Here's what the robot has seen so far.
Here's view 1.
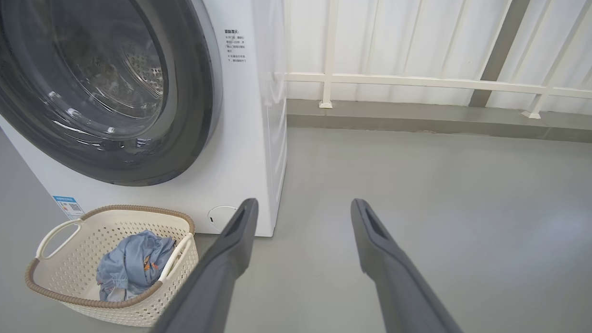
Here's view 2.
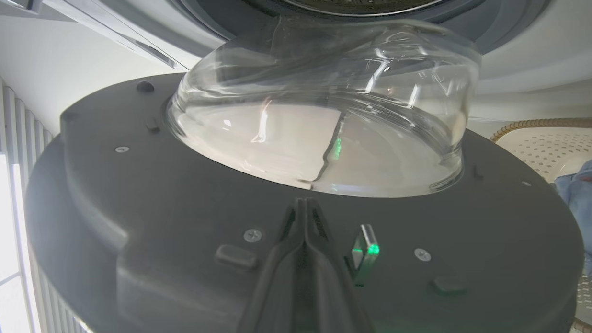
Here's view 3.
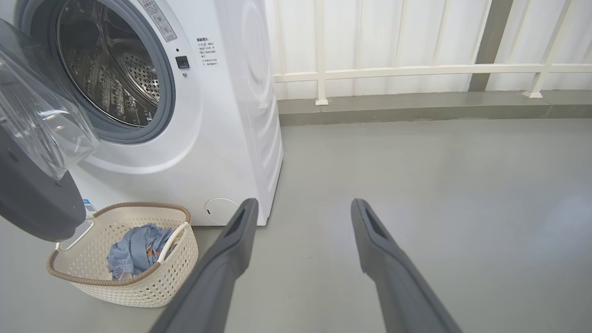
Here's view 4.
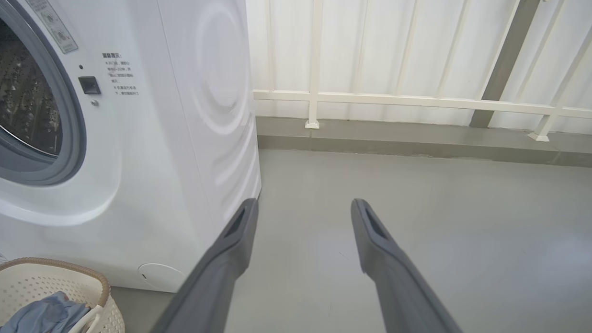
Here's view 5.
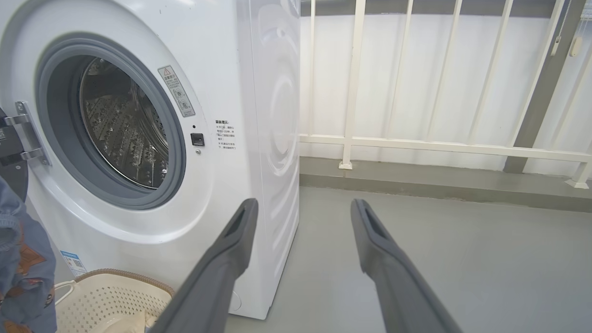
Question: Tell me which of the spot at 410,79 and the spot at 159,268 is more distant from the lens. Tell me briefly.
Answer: I'd go with the spot at 410,79.

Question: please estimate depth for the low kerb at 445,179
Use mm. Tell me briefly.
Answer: The depth is 1147 mm.

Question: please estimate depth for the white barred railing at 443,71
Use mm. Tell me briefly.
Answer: Approximately 1004 mm.

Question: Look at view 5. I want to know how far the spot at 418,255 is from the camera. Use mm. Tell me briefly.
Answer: Maybe 764 mm.

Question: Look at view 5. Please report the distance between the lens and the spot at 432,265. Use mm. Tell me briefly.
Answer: It's 726 mm away.

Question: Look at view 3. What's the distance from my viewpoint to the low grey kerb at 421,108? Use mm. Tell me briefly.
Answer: Somewhere near 1185 mm.

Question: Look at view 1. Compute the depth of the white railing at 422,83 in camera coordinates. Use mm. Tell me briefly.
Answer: Maybe 1138 mm.

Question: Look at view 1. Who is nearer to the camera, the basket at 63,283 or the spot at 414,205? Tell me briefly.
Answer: Closer: the basket at 63,283

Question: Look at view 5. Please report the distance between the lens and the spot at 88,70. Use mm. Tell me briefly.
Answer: Approximately 476 mm.

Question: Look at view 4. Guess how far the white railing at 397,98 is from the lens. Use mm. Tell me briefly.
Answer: Somewhere near 1017 mm.

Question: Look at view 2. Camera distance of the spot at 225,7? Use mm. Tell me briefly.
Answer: That's 293 mm.

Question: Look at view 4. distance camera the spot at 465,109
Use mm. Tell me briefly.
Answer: Its depth is about 1213 mm.

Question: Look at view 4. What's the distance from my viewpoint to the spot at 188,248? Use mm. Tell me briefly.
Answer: That's 406 mm.

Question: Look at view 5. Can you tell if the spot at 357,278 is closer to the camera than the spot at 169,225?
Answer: no

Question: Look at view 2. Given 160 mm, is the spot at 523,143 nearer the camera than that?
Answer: no

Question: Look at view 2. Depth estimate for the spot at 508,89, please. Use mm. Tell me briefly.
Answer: Somewhere near 277 mm.

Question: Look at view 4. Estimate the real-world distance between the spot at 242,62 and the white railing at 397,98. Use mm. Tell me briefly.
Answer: The distance is about 738 mm.

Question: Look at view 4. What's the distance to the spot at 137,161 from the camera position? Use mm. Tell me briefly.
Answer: About 311 mm.

